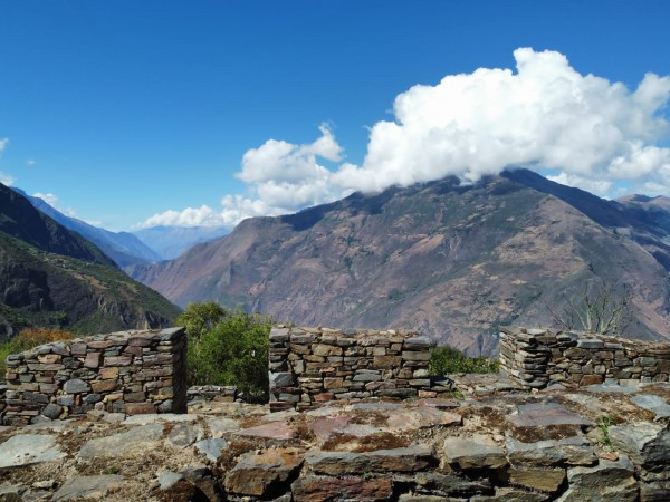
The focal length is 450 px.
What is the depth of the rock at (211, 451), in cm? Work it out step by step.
Edge pixels: (195, 446), (227, 446)
True size: about 35.8 cm
Size in pixels = 227 - 195 = 32 px
Distance = focal length * true size / size in pixels = 450 * 35.8 / 32 = 503.4 cm
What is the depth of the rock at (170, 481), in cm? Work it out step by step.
Edge pixels: (160, 489), (181, 473)
True size: about 25.9 cm
Size in pixels = sqrt((181 - 160)^2 + (489 - 473)^2) = 26 px
Distance = focal length * true size / size in pixels = 450 * 25.9 / 26 = 448.3 cm
